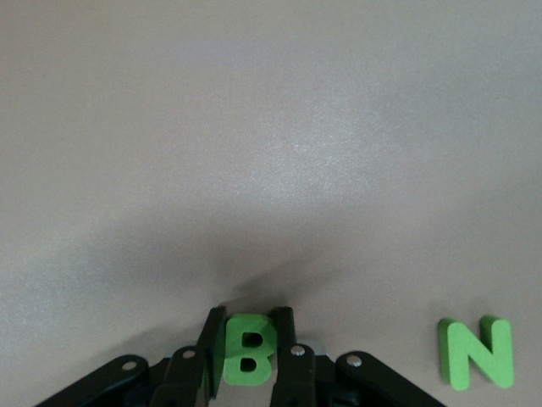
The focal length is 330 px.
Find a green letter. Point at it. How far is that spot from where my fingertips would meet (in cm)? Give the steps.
Where the fingertips would meet: pixel (251, 324), depth: about 16.4 cm
Green letter: pixel (489, 354), depth: about 16.5 cm
Forward = object depth - fingertip depth = 16.5 - 16.4 = 0.1 cm
Right of the fingertips: about 12.1 cm
Down from the fingertips: about 1.6 cm
Distance = sqrt(forward^2 + right^2 + down^2) = sqrt(0.1^2 + 12.1^2 + 1.6^2) = 12.2 cm
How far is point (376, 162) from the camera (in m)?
0.171
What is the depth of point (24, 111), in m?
0.176
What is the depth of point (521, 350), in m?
0.171
